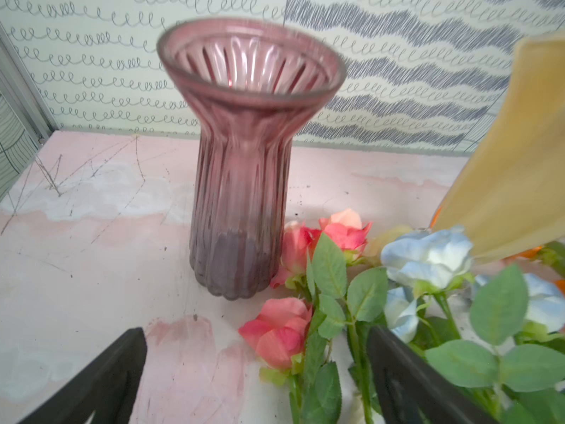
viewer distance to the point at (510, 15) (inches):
14.8
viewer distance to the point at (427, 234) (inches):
9.1
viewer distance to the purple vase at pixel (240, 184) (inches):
5.8
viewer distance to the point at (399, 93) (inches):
17.3
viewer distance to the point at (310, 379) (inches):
7.4
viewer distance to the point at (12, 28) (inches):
10.8
